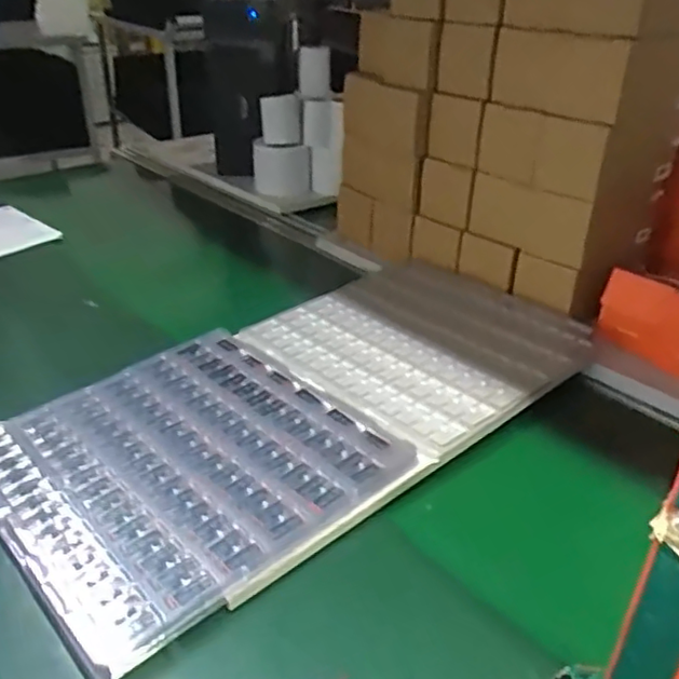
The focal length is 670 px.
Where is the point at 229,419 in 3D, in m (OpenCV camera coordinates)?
(-0.138, 0.101, 0.836)

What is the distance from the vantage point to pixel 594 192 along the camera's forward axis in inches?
38.27

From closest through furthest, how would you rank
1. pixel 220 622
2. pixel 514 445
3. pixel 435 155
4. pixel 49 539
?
pixel 220 622
pixel 49 539
pixel 514 445
pixel 435 155

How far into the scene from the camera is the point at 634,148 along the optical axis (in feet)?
3.140

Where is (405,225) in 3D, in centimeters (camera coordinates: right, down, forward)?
(12.6, -21.8, 129.3)

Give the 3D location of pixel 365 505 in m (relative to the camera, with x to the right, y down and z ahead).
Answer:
(0.028, 0.178, 0.712)

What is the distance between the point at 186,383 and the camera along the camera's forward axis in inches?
35.76

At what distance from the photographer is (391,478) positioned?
0.738 meters

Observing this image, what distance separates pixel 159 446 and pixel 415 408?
1.051 feet

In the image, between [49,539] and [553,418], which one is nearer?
[49,539]

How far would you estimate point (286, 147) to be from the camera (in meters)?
1.706

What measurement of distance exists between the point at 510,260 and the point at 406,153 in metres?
0.272

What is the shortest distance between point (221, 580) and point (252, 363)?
380 mm

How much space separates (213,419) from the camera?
0.841 meters

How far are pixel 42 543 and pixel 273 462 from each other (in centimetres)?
25.3

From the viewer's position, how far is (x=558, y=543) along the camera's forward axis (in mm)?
801

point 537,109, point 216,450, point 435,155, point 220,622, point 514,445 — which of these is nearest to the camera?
point 220,622

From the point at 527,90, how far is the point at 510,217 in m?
0.197

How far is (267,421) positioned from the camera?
2.704 feet

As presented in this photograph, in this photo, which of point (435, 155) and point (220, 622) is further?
point (435, 155)

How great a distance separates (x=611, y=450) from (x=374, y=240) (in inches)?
24.69

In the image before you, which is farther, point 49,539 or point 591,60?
point 591,60

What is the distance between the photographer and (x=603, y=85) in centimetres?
88.9
